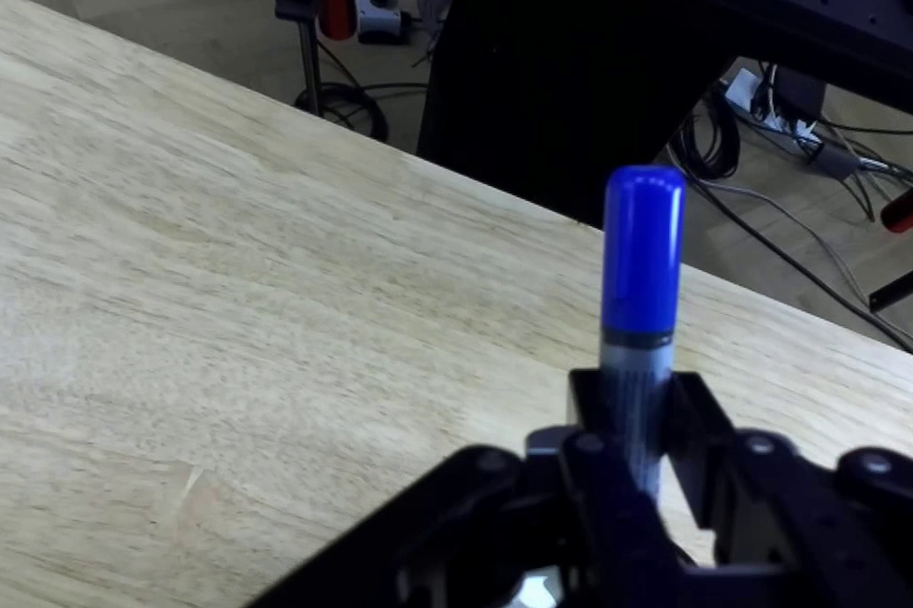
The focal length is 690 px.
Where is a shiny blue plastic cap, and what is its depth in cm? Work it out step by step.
Position in the image: (647, 188)
Edges: (638, 332), (646, 166)
Apparent size = √((646 - 638)² + (332 - 166)²) = 166 px
True size ≈ 3.8 cm
Depth = focal length · true size / apparent size = 690 · 3.8 / 166 = 15.8 cm
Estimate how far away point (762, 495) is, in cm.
10.8
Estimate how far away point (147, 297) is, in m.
0.312
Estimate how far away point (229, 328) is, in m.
0.317
